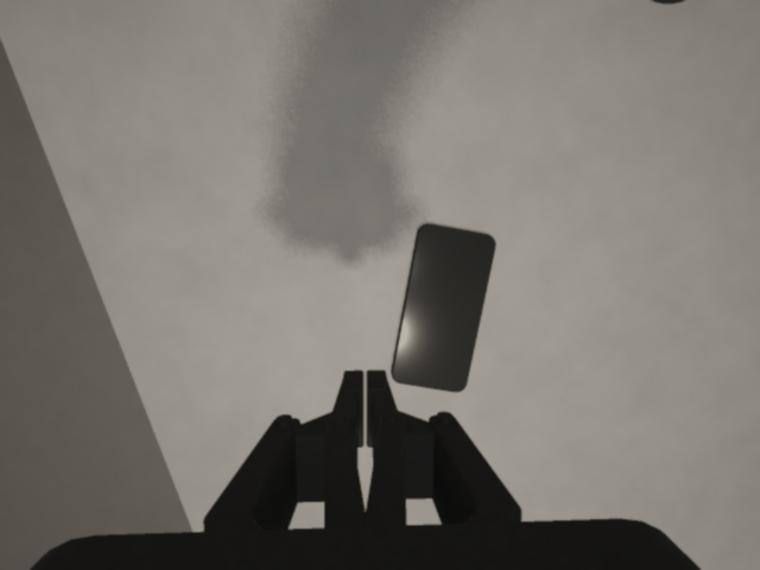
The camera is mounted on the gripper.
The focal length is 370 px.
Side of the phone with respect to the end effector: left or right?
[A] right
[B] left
[A] right
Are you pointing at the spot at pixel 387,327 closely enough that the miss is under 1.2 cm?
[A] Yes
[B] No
[B] No
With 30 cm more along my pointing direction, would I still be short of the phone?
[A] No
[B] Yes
[A] No
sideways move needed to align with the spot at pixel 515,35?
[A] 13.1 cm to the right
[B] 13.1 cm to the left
[A] 13.1 cm to the right
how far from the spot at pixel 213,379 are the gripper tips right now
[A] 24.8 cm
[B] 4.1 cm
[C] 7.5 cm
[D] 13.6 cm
[A] 24.8 cm
